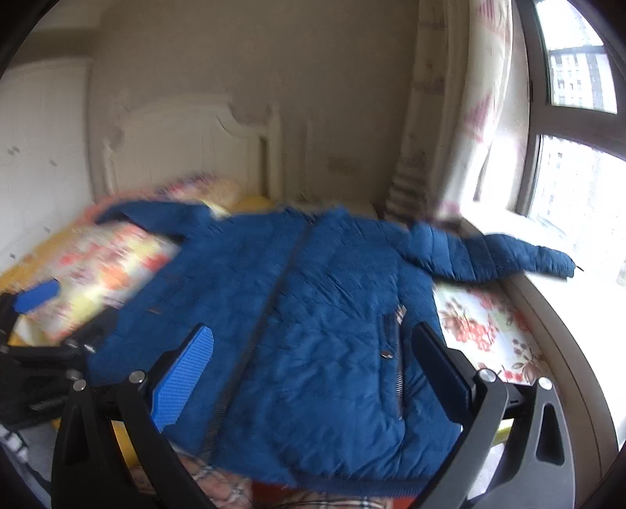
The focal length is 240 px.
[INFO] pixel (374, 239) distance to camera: 555 mm
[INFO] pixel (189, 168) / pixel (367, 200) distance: 1164 mm
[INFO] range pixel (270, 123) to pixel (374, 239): 1021 mm
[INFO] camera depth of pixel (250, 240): 551 mm
